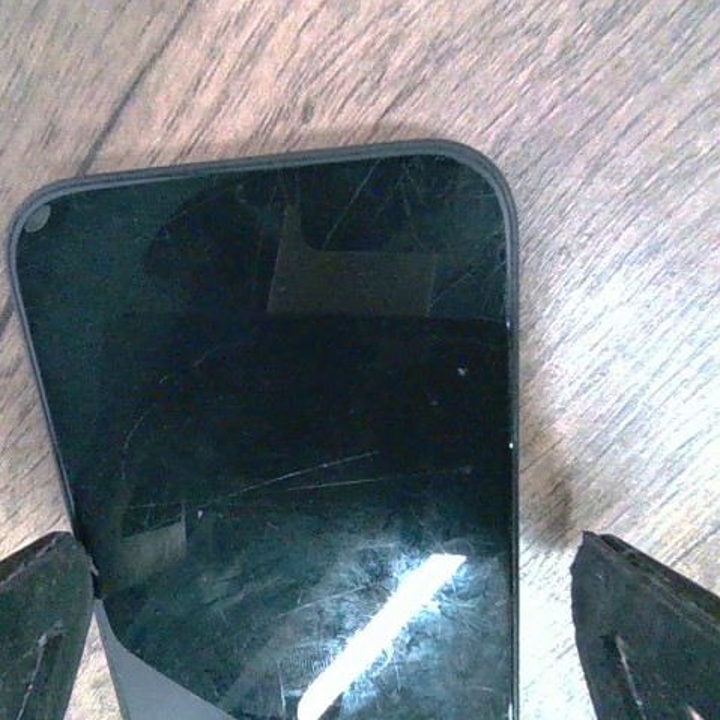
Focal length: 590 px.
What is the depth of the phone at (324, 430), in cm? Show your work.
Actual span: about 7.4 cm
Edge pixels: (52, 432), (517, 430)
Apparent span = sqrt((517 - 52)^2 + (432 - 430)^2) = 465 px
Depth = focal length * actual span / apparent span = 590 * 7.4 / 465 = 9.4 cm
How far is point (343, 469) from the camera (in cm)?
9.2
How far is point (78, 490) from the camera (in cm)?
9.7
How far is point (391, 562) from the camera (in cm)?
9.7
